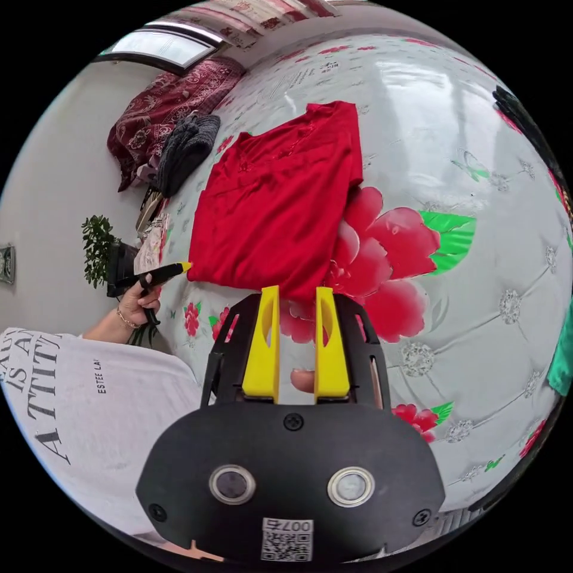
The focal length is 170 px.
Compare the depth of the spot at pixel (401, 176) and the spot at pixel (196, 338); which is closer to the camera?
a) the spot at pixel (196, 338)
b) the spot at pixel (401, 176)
b) the spot at pixel (401, 176)
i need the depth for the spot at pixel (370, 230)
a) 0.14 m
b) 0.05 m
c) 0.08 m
a) 0.14 m
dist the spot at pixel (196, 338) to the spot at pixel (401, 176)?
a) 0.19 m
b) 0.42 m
b) 0.42 m
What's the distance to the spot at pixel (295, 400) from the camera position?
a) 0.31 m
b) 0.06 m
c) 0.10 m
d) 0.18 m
d) 0.18 m
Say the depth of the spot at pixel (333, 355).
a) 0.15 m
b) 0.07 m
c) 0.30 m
b) 0.07 m
